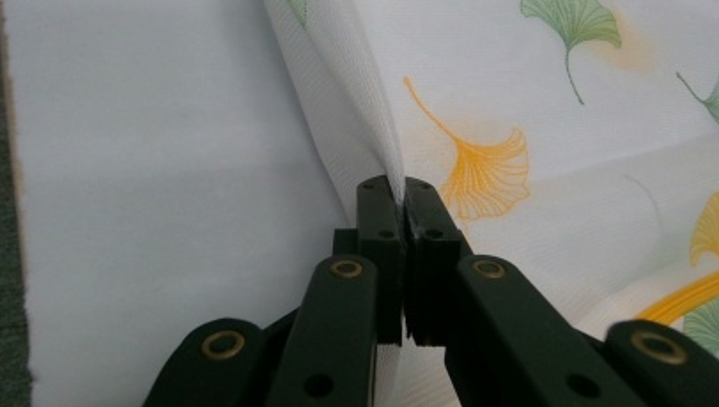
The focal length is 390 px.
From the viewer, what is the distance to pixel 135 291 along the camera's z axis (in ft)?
0.367

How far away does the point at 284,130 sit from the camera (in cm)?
12.7

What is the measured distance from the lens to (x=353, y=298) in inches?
2.54

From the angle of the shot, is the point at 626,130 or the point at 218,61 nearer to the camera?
the point at 218,61

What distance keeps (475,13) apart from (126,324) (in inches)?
7.24

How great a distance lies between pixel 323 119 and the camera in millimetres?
121

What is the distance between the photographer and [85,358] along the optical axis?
0.105 metres

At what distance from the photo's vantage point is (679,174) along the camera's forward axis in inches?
7.77

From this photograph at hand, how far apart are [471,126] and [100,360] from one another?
6.13 inches

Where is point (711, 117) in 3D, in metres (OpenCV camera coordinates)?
(0.192, -0.047, 0.211)

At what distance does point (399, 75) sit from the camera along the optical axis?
6.25 inches

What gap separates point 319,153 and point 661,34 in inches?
8.45

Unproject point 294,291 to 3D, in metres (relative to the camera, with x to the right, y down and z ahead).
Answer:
(-0.020, 0.028, 0.122)

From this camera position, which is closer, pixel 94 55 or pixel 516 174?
pixel 94 55

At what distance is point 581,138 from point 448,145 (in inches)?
2.84

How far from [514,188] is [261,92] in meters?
0.111

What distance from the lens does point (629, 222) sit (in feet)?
0.595

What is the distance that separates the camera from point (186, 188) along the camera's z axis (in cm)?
12.2

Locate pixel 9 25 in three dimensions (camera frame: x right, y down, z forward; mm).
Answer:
(-107, -54, 115)

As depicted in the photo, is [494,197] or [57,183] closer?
[57,183]

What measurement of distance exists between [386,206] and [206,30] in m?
0.095
